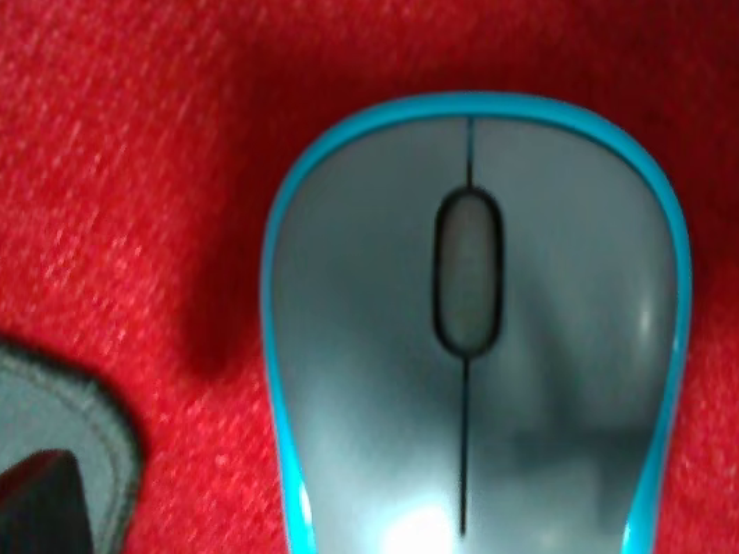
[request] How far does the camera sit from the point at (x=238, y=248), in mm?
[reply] Around 132 millimeters
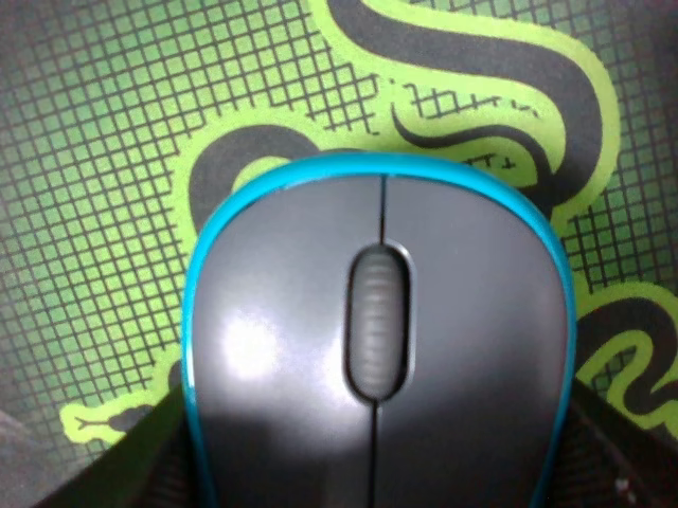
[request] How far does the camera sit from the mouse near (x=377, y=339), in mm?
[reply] Around 87 millimeters
